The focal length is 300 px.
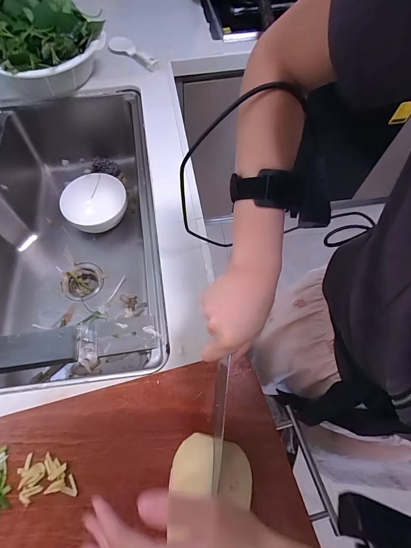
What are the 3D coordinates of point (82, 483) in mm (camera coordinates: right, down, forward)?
(-148, 248, 341)

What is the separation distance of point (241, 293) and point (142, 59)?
32.21 inches

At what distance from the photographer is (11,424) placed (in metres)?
0.36

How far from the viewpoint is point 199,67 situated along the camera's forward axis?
84.5 centimetres

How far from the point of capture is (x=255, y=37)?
0.87 m

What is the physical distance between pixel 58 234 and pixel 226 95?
0.62 m

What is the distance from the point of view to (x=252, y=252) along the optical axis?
11.86 inches

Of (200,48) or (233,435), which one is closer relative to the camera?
(233,435)

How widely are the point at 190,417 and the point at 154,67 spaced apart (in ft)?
2.79

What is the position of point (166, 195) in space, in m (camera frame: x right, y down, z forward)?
(-0.081, -0.157, 0.581)

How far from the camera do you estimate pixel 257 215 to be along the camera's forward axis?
29.7 centimetres

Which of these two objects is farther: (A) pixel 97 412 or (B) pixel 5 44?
(B) pixel 5 44

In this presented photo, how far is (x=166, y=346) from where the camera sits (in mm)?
466

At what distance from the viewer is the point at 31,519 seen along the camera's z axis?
1.058ft

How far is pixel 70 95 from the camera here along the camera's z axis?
73.7 centimetres

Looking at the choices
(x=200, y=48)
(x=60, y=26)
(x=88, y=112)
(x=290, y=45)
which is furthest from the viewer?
(x=200, y=48)

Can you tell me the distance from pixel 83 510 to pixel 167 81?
0.91 metres

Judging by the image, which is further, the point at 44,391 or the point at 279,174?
the point at 44,391

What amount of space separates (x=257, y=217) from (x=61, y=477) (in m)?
0.37

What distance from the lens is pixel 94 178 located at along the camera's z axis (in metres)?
0.80

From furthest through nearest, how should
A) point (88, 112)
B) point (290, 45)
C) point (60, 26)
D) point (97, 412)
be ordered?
point (88, 112), point (60, 26), point (97, 412), point (290, 45)

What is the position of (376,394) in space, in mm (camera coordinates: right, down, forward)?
(173, 124, 329)

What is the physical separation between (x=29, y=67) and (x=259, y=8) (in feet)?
2.44
